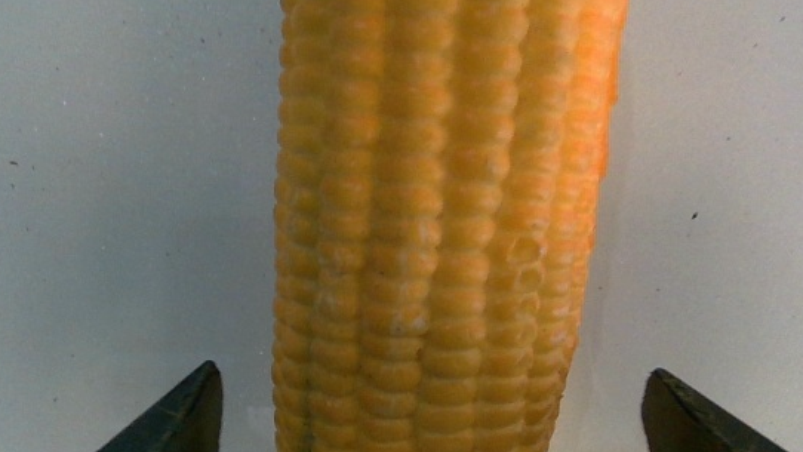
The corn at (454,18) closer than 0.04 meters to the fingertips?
No

